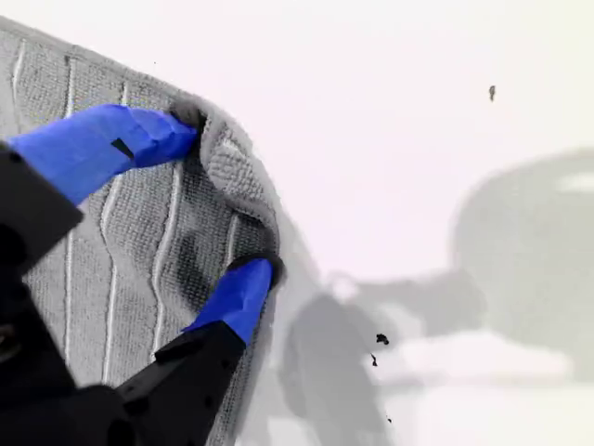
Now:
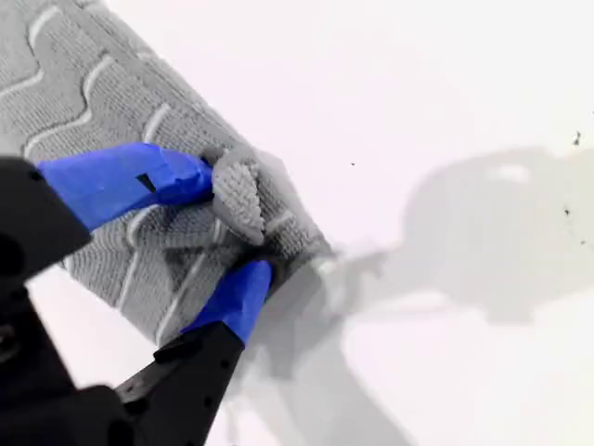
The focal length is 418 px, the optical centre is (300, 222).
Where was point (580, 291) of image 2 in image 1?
out of view
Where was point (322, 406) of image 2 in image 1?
out of view
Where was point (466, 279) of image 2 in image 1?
out of view
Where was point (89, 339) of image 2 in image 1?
out of view
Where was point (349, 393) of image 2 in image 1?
out of view
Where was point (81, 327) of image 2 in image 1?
out of view
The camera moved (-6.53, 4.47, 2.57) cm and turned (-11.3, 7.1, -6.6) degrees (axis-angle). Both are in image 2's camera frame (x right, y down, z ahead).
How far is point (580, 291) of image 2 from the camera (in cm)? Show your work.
Same point in image 1: out of view, so can't triangulate
Depth by eye ≈ 12.8 cm
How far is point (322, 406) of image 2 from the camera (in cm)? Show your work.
Same point in image 1: out of view, so can't triangulate
Depth by eye ≈ 18.2 cm
